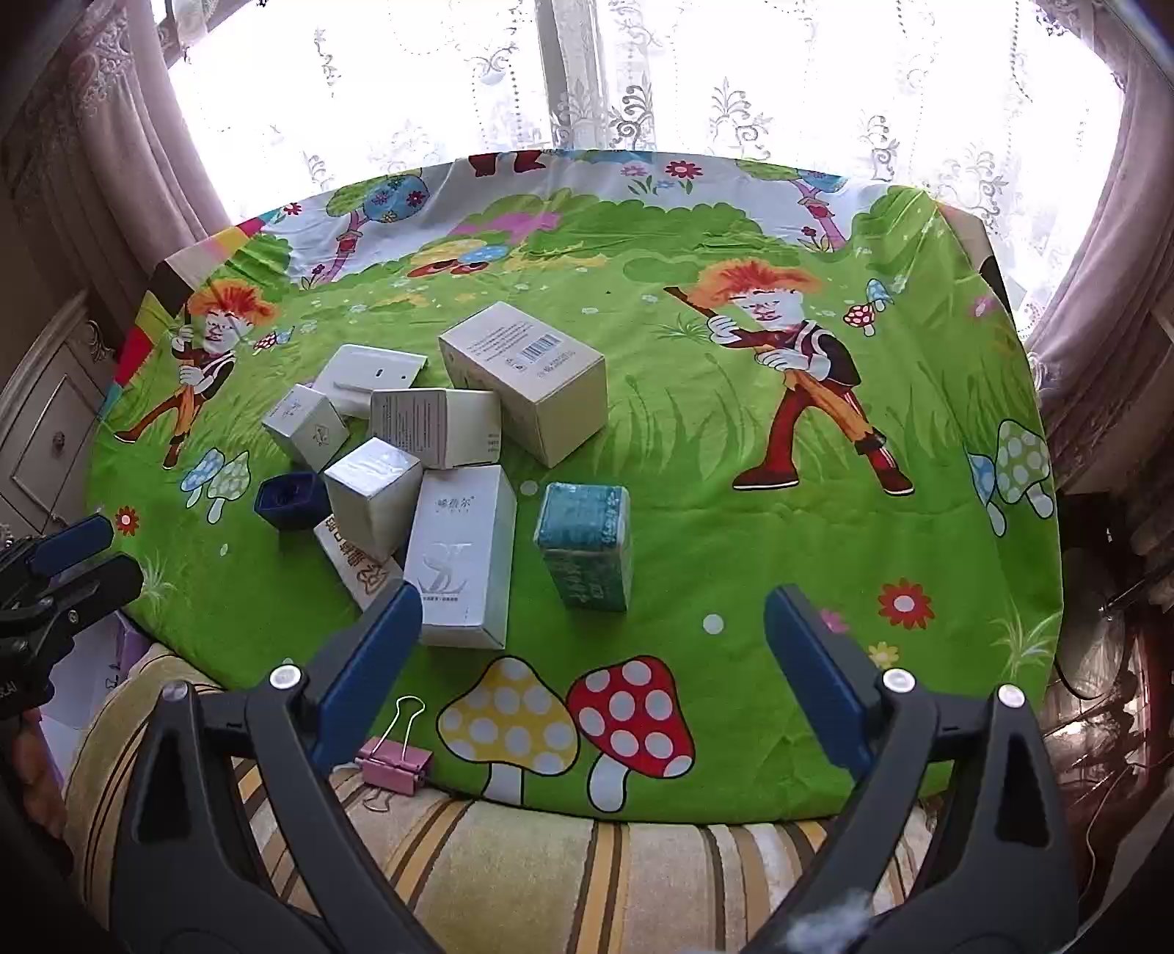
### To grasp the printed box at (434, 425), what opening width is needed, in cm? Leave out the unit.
4.0

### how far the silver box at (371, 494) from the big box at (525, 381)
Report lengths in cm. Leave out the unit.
9.5

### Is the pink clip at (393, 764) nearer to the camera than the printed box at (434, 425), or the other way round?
pink clip

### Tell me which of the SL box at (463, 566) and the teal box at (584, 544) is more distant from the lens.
SL box

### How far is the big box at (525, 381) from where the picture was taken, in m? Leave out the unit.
0.225

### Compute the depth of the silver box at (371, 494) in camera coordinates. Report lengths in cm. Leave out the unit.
18.3

